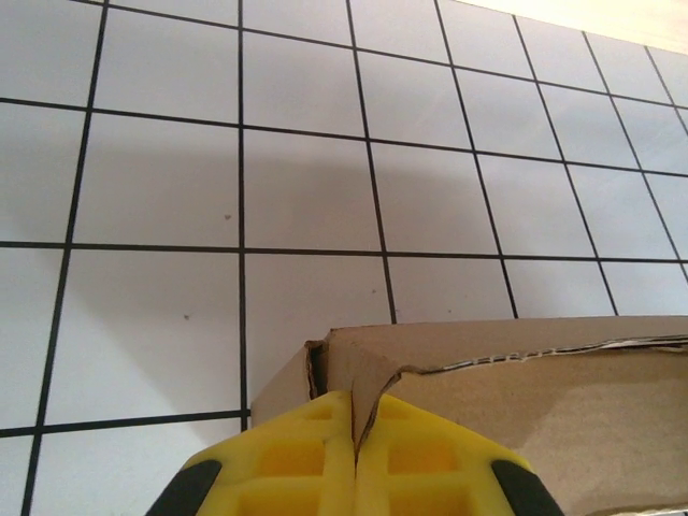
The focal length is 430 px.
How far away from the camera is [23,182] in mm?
253

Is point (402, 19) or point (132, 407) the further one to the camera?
point (402, 19)

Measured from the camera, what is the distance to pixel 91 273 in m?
0.244

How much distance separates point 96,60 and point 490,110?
331 mm

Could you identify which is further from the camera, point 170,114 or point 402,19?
point 402,19

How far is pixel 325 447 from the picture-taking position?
6.9 centimetres

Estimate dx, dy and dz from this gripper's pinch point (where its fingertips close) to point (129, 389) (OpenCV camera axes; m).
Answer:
(-0.116, 0.035, 0.134)

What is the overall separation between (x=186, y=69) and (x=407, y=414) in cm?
32.2

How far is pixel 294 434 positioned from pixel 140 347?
196 mm

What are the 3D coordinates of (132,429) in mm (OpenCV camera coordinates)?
(-110, 89, 221)

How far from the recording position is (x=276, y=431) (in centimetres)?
7.4

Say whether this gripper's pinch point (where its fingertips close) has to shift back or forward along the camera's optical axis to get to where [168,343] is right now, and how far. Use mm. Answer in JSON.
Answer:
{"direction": "forward", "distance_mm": 148}

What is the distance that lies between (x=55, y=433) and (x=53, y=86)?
22.1 cm

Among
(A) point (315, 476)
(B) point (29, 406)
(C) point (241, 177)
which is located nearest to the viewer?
(A) point (315, 476)

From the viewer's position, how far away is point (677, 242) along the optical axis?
0.405 m

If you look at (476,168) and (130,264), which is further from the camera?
(476,168)

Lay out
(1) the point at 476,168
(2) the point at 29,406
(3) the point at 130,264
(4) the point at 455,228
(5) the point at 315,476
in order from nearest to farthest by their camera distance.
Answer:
(5) the point at 315,476
(2) the point at 29,406
(3) the point at 130,264
(4) the point at 455,228
(1) the point at 476,168

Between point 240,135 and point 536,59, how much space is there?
1.122 ft

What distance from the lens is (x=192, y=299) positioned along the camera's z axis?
0.255 m

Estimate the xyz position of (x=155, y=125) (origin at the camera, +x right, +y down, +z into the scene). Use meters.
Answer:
(-0.130, -0.094, 0.293)

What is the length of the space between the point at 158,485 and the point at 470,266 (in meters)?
0.246

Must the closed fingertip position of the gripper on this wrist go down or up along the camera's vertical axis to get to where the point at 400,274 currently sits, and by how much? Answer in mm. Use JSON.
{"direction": "up", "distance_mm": 24}

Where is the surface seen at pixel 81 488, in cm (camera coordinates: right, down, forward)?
(-12.7, 11.1, 20.5)

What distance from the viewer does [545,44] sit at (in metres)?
0.469

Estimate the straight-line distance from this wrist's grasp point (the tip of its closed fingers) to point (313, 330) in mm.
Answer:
176

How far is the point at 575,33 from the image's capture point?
1.628ft

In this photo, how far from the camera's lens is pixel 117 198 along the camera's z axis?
0.266 m
